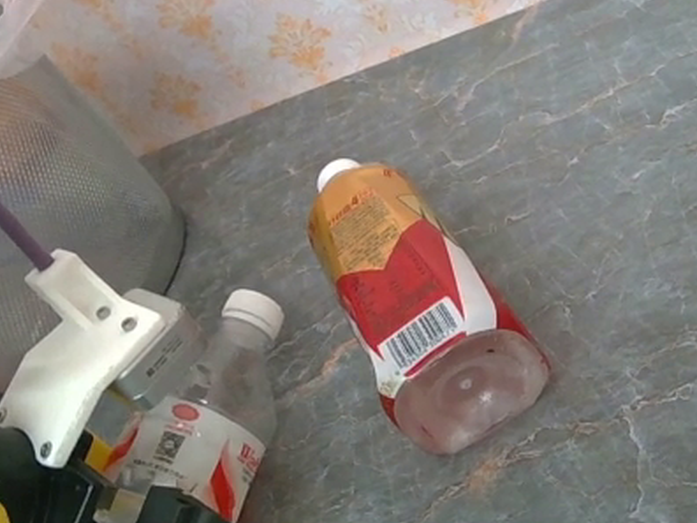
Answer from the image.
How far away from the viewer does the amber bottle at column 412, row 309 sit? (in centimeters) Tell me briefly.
From the lens, the amber bottle at column 412, row 309 is about 27.0 cm away.
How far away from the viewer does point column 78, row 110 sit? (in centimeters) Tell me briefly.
From the lens, point column 78, row 110 is about 46.4 cm away.
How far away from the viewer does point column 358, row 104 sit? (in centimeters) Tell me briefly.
From the lens, point column 358, row 104 is about 52.4 cm away.
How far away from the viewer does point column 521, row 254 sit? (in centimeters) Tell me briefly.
From the lens, point column 521, row 254 is about 34.6 cm away.
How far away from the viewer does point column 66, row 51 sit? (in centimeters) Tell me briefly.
From the lens, point column 66, row 51 is about 62.0 cm away.
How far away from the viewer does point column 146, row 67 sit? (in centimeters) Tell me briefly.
From the lens, point column 146, row 67 is about 61.4 cm away.
